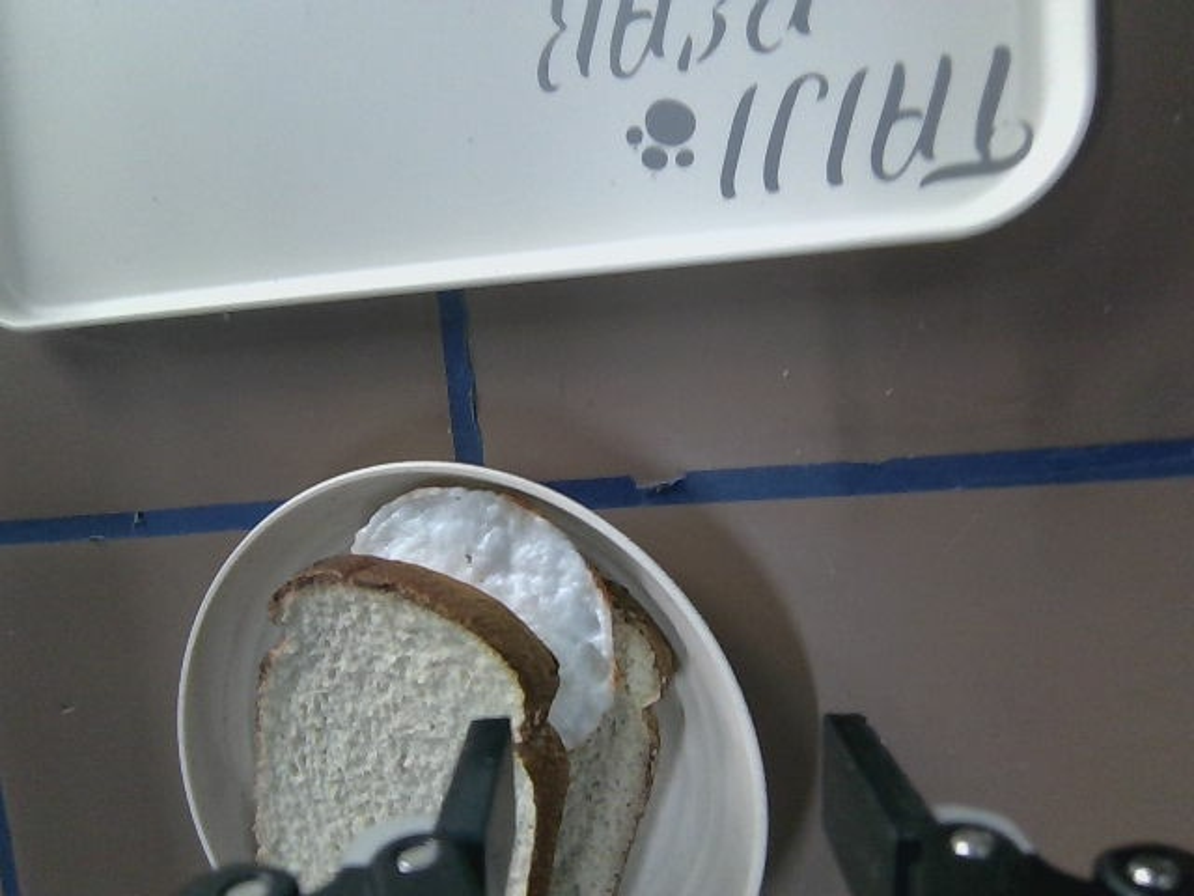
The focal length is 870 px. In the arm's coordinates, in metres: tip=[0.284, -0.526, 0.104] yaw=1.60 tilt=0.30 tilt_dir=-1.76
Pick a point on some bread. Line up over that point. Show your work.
Bread: at (396, 654)
Where the gripper would land: (744, 622)
Gap right in the picture ≈ -0.090 m
Gap up in the picture ≈ -0.002 m
Picture right, in the arm's axes = (cos(yaw), sin(yaw)) = (cos(1.60), sin(1.60)) = (-0.029, 1.000)
Picture up, in the arm's axes = (-sin(yaw), cos(yaw)) = (-1.000, -0.029)
Move = gap right * picture right + gap up * picture up = -0.090 * (-0.029, 1.000) + (-0.002) * (-1.000, -0.029) = (0.005, -0.090) m
New position = tip + move = (0.284, -0.526) + (0.005, -0.090) = (0.289, -0.616) m
Length of the move = sqrt(0.005^2 + (-0.090)^2) = 0.090 m
Lined up before the move (within 0.02 m)? 0.090 >= 0.02, so no
